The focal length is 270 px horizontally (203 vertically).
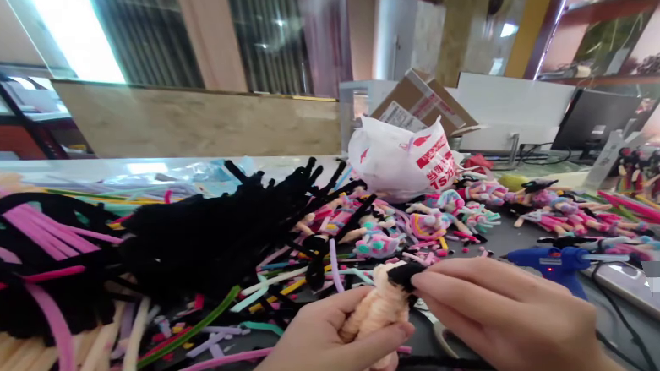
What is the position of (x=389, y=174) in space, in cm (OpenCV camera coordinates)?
(10.8, -2.6, 48.2)

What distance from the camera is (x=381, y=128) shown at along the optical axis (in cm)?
49.3

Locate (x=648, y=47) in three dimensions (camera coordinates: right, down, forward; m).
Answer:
(1.515, -0.886, 1.193)

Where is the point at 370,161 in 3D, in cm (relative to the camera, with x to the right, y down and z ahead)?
(7.3, -5.2, 47.5)

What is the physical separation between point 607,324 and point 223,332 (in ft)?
1.313

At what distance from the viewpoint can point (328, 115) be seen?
257.1cm

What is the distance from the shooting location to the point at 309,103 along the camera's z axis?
8.215 feet

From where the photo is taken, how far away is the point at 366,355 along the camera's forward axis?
0.129 m

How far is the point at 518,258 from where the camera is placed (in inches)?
11.16

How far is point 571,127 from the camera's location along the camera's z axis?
108.1 cm

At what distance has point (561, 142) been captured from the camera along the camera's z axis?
3.644 ft

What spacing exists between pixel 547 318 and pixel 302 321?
0.137 m

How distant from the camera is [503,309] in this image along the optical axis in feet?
0.292

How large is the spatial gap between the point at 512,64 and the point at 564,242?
219.5 cm

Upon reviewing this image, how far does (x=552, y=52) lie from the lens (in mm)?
1694
